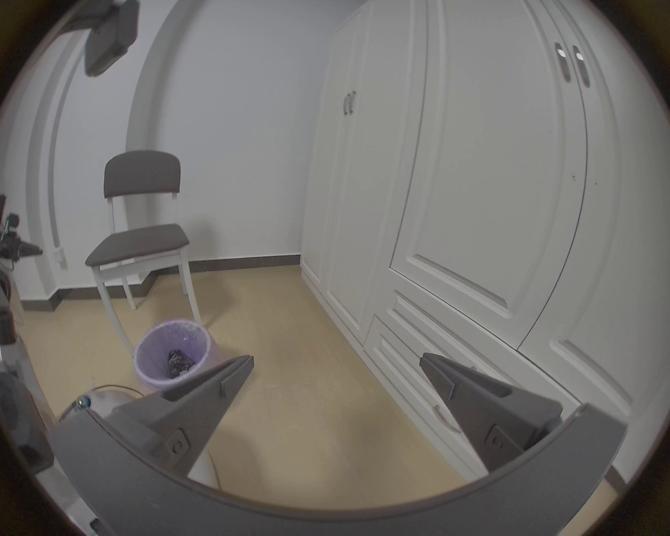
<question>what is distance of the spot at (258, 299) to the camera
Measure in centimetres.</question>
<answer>99 cm</answer>
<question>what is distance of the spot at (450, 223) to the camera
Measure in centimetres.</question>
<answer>36 cm</answer>
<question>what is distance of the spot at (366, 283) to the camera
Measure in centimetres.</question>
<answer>65 cm</answer>
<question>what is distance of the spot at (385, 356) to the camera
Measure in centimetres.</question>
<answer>58 cm</answer>
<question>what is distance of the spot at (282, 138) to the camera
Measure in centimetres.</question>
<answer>102 cm</answer>
